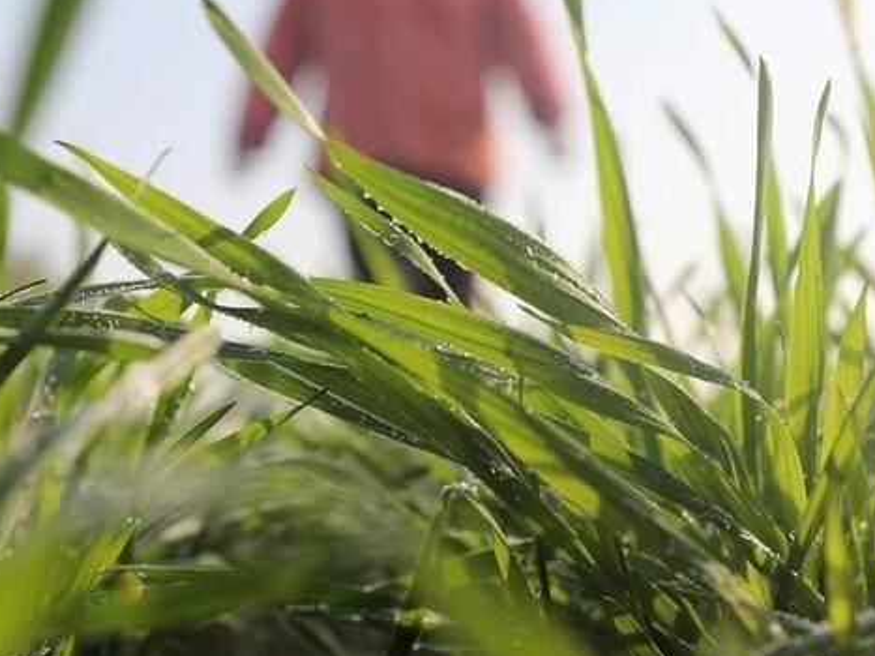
Need depth of the blurry background figure at (407, 30) from the camera.
Answer:
The blurry background figure at (407, 30) is at a depth of 11.6 feet.
Estimate the camera's range to the dark trousers at (409, 270).
Answer:
The distance between the camera and the dark trousers at (409, 270) comes out to 9.4 feet.
What's the as-the-crow-flies distance from the dark trousers at (409, 270) to the blurry background figure at (407, 30)?
Answer:
The actual distance between the dark trousers at (409, 270) and the blurry background figure at (407, 30) is close to 2.9 feet.
